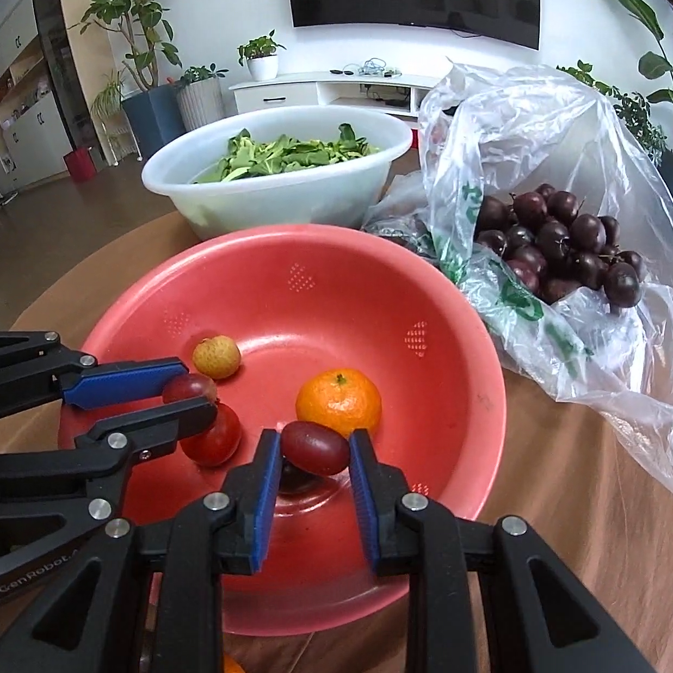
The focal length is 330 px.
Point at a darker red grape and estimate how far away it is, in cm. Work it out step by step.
Pixel: (315, 449)
Opposite edges: (305, 472), (323, 426)
Apparent span = √((323 − 305)² + (472 − 426)²) = 49 px
Actual span ≈ 1.6 cm
Depth = focal length × actual span ÷ apparent span = 330 × 1.6 ÷ 49 = 10.8 cm
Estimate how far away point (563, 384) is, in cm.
13.1
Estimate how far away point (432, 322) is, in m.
0.139
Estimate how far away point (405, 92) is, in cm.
158.9
